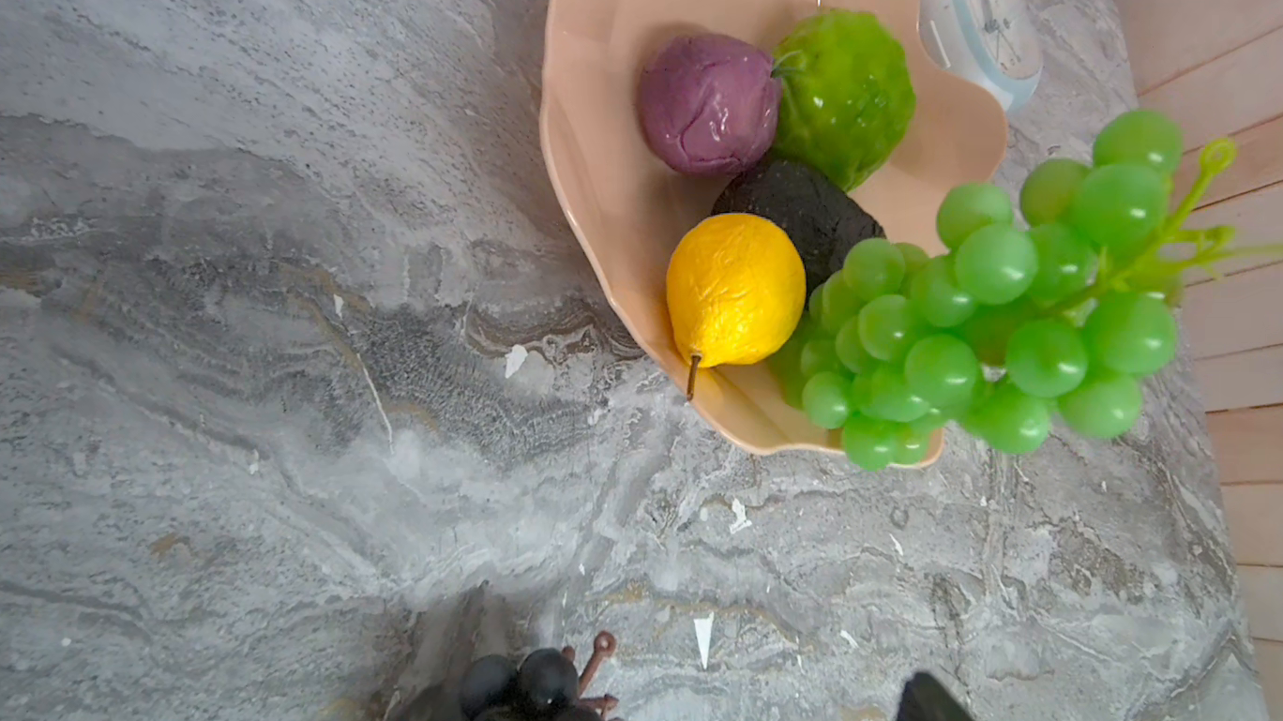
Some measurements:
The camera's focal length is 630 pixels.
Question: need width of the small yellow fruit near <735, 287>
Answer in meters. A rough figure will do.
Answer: Roughly 0.05 meters.

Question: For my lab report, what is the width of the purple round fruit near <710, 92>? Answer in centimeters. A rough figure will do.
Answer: Probably around 6 centimeters.

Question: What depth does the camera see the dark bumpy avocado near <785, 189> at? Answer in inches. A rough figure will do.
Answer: 10 inches from the camera.

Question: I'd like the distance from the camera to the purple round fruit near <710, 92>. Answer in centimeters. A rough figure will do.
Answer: I'd estimate 24 centimeters.

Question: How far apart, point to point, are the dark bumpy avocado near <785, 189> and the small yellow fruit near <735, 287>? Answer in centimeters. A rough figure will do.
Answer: roughly 6 centimeters

